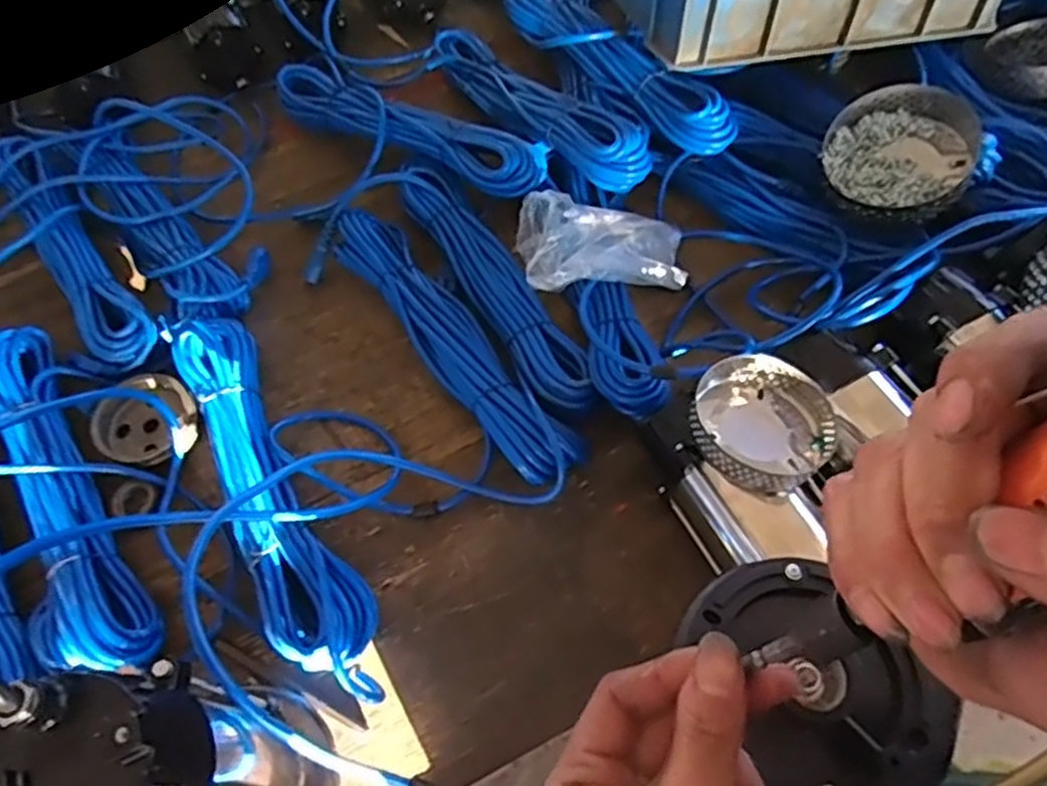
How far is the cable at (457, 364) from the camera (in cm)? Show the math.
Edge pixels: (342, 213), (561, 473)
Real size ≈ 32.2 cm
Size in pixels = √((561 − 342)² + (473 − 213)²) = 340 px
Focal length ≈ 730 px
Distance from the camera = focal length × real size / size in pixels = 730 × 32.2 / 340 = 69.1 cm
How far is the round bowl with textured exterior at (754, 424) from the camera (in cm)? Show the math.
Edge pixels: (689, 424), (836, 424)
Real size ≈ 11.3 cm
Size in pixels = 836 − 689 = 147 px
Distance from the camera = focal length × real size / size in pixels = 730 × 11.3 / 147 = 56.1 cm
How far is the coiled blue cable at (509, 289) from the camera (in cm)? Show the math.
Edge pixels: (408, 167), (584, 408)
Real size ≈ 28.8 cm
Size in pixels = √((584 − 408)² + (408 − 167)²) = 298 px
Distance from the camera = focal length × real size / size in pixels = 730 × 28.8 / 298 = 70.6 cm
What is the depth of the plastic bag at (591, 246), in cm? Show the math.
Edge pixels: (515, 240), (681, 237)
Real size ≈ 15.7 cm
Size in pixels = √((681 − 515)² + (240 − 237)²) = 166 px
Distance from the camera = focal length × real size / size in pixels = 730 × 15.7 / 166 = 69.0 cm
